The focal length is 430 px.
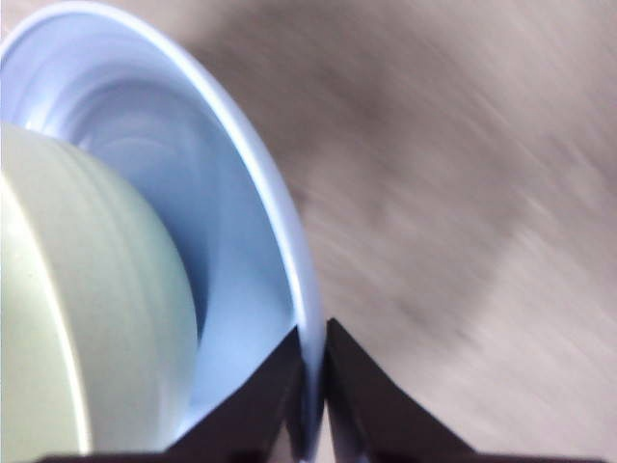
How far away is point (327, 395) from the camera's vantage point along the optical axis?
109mm

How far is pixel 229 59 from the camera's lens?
220 mm

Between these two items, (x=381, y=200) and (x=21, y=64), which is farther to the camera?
(x=381, y=200)

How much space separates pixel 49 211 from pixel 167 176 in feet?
0.181

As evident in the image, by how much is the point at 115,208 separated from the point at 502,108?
141 millimetres

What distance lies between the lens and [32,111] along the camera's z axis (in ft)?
0.511

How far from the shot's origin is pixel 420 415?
0.075 meters

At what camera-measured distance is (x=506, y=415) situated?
0.175 meters

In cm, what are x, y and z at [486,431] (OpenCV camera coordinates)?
(6.9, 8.2, 17.9)

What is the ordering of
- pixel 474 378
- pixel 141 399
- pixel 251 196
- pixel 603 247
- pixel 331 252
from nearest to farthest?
pixel 141 399 → pixel 251 196 → pixel 603 247 → pixel 474 378 → pixel 331 252

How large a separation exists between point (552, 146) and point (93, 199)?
154 mm

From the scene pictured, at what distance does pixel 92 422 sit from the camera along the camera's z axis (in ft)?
0.282

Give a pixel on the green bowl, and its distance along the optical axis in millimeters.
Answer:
(88,309), 92 millimeters

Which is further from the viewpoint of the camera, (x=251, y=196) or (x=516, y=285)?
(x=516, y=285)

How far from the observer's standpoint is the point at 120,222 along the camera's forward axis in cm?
11.2

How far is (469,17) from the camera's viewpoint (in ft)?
0.558

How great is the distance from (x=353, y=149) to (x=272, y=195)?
0.109 meters

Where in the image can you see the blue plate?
[261,222]

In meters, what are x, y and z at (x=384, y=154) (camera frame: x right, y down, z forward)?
(0.030, -0.033, 0.189)
